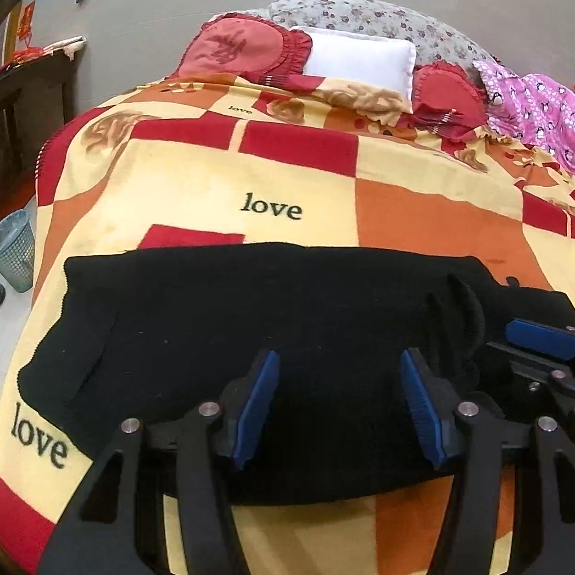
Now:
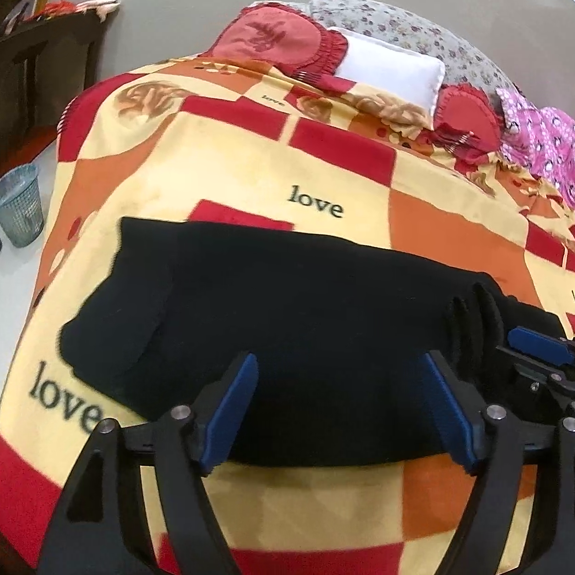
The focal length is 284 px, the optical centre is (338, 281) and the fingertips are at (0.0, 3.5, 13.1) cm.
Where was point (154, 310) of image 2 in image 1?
[93, 346]
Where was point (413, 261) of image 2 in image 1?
[380, 256]
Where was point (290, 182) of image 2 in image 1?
[243, 191]
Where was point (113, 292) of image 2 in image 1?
[62, 333]
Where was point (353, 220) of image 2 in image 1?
[313, 220]
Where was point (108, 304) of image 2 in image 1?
[58, 345]
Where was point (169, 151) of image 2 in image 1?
[121, 181]
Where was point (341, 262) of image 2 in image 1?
[290, 268]
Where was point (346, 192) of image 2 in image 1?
[305, 191]
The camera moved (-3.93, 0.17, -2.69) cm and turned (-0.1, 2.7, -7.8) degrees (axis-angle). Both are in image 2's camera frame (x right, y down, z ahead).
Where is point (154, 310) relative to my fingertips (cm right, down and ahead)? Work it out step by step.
In image 1: (93, 346)
Lens distortion: too large to triangulate
Depth by eye ≈ 12.3 cm
Right of the camera ≈ -9.4 cm
Down from the camera ≈ 1.5 cm
From the fingertips = (right, down, depth) − fingertips = (-9.4, 1.5, 12.3) − (0.0, 3.5, 13.1) = (-9.4, -2.0, -0.8) cm
Would the fingertips close on that exact spot? no
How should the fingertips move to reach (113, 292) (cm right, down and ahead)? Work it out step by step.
In image 1: (62, 333)
Lens distortion: too large to triangulate
Depth by eye ≈ 11.9 cm
Right of the camera ≈ -12.3 cm
Down from the camera ≈ 0.6 cm
From the fingertips = (right, down, depth) − fingertips = (-12.3, 0.6, 11.9) − (0.0, 3.5, 13.1) = (-12.3, -2.9, -1.2) cm
Would the fingertips close on that exact spot? no
